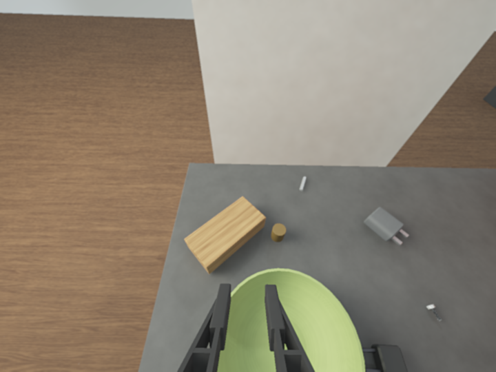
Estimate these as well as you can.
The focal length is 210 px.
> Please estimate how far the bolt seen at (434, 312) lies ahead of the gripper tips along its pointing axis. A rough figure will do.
About 13 centimeters.
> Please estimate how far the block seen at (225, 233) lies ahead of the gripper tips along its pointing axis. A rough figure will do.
About 17 centimeters.
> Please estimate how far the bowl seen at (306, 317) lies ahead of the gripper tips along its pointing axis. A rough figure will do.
About 11 centimeters.
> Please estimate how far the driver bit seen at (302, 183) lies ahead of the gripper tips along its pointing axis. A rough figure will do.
About 28 centimeters.
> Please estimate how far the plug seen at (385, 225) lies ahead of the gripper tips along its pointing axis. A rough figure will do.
About 20 centimeters.
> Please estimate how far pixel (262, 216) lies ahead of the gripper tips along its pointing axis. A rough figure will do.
About 19 centimeters.
